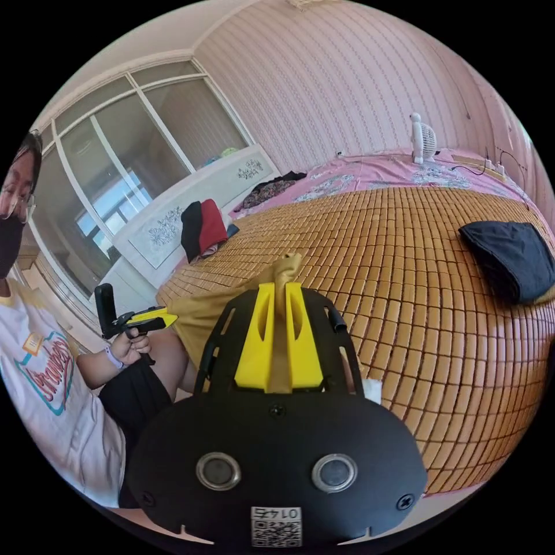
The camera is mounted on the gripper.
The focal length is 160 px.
Give a pixel on the woven bamboo mat, and its distance along the optical axis in millimetres. Answer: (404, 277), 246 millimetres
Of the point at (403, 384) and the point at (311, 206), which is a longer way from the camera? Answer: The point at (311, 206).
